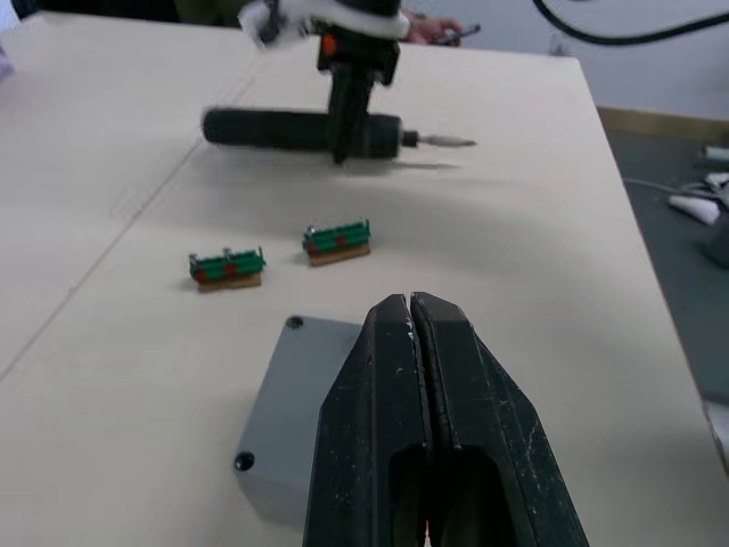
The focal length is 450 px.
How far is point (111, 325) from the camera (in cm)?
28.5
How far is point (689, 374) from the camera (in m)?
0.264
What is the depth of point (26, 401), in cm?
24.9
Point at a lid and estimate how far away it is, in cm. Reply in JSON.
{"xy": [305, 393], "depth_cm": 18.7}
